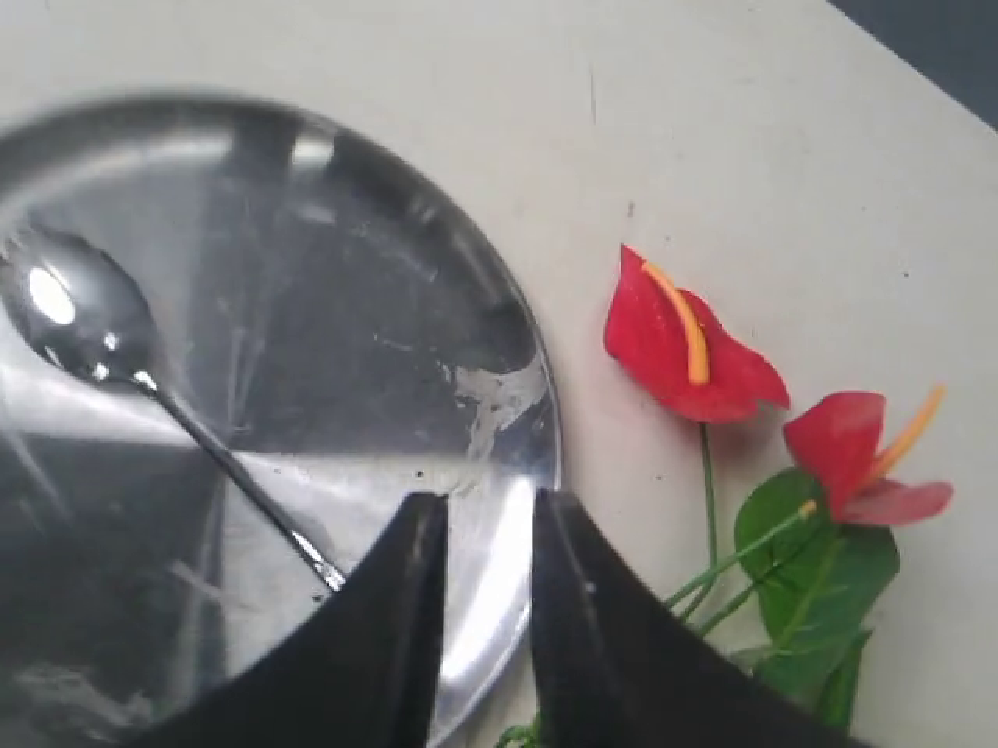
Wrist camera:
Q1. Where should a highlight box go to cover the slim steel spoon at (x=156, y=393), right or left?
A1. Left

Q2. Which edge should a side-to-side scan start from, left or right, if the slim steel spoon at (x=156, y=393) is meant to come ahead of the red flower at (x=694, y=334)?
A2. Left

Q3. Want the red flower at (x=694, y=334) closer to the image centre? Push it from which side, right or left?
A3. Right

